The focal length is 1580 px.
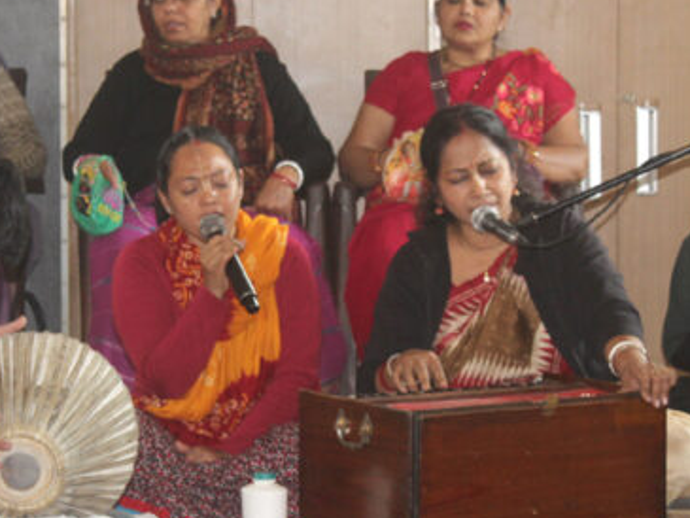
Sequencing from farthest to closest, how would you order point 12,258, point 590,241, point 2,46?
point 2,46
point 590,241
point 12,258

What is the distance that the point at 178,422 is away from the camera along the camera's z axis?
141 inches

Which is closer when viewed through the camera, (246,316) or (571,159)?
(246,316)

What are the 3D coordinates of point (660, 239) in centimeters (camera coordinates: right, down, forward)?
(106, -7, 537)

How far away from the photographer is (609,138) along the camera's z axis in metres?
5.34

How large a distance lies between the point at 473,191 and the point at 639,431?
0.66m

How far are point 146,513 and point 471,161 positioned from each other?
40.1 inches

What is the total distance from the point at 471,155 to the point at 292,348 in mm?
594

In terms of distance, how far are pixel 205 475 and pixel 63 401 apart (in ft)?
2.36

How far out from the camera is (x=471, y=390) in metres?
3.19

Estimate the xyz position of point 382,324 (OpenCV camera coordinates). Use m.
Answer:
(0.08, 0.14, 3.45)

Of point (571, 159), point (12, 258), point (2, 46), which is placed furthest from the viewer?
point (2, 46)

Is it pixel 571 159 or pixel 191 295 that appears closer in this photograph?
pixel 191 295

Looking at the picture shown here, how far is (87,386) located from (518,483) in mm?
818

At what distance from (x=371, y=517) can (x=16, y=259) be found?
83cm

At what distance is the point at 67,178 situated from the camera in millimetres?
4712

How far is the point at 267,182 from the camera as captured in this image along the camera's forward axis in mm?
4402

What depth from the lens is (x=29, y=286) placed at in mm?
5610

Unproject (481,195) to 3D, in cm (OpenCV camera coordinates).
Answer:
(29, -14, 340)

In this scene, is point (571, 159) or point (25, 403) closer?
point (25, 403)

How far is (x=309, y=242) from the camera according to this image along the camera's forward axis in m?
4.39

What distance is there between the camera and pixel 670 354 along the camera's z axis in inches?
165

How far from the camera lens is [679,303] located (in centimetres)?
423
